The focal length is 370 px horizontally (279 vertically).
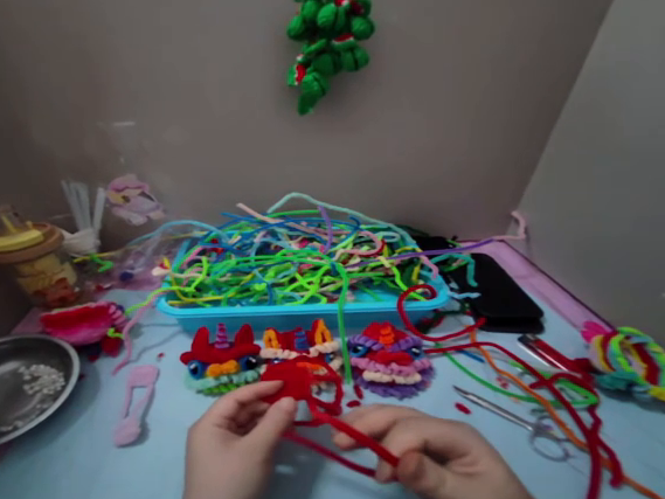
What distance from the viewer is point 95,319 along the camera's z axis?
1.337 feet

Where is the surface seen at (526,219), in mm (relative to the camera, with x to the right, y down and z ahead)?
(299, -64, 627)

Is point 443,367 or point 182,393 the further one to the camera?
point 443,367

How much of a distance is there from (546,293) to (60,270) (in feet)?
2.196

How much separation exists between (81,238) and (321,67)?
18.35 inches

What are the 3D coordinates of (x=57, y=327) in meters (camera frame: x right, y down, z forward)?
(-0.325, 0.123, 0.396)

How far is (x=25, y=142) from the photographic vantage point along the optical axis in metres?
0.507

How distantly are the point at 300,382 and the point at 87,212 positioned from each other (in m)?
0.485

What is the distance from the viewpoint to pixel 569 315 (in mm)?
544

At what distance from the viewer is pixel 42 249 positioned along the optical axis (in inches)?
15.47

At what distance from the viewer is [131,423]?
0.339 m

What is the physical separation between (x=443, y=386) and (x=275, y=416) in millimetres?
209

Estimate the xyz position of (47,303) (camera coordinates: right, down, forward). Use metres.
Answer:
(-0.382, 0.096, 0.447)

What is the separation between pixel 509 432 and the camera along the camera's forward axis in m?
0.385

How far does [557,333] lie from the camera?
1.658ft

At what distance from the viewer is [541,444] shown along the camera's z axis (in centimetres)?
37.7

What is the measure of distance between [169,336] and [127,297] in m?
0.121

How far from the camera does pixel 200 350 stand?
1.287 ft

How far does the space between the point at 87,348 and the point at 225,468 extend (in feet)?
0.901
